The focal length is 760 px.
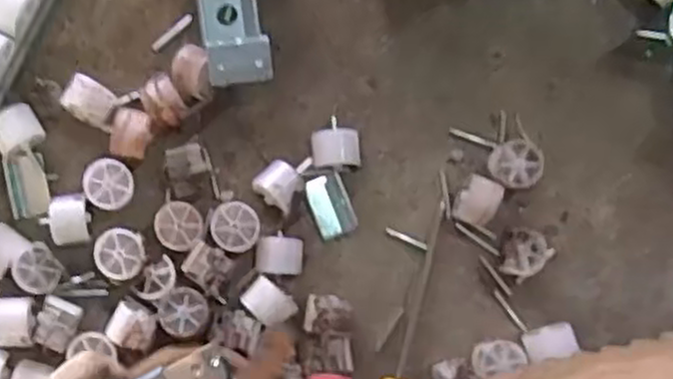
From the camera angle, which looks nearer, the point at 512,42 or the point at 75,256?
the point at 75,256

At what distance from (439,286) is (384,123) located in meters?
0.129

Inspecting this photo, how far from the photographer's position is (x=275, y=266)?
0.547m

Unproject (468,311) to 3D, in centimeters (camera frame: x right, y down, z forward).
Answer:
(9.7, 9.2, 58.5)

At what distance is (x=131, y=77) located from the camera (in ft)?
1.848

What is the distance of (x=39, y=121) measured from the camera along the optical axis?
21.42 inches

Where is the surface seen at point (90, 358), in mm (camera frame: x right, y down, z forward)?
(-133, 91, 396)

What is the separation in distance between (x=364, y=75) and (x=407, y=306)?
177 mm

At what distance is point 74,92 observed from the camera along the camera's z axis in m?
0.526

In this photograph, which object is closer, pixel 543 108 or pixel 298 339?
pixel 298 339

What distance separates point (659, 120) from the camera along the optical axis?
0.616 metres

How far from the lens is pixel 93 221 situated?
1.792ft

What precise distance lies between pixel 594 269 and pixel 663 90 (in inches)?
5.80

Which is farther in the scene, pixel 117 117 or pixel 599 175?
pixel 599 175

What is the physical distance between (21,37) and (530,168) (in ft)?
1.231

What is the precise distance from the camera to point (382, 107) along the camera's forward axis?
588 mm

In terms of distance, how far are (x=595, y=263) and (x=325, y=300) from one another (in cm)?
20.8

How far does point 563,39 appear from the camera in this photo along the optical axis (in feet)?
2.008

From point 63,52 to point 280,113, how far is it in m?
0.171

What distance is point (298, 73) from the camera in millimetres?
589

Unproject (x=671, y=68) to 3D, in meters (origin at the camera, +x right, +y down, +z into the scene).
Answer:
(0.249, -0.090, 0.620)
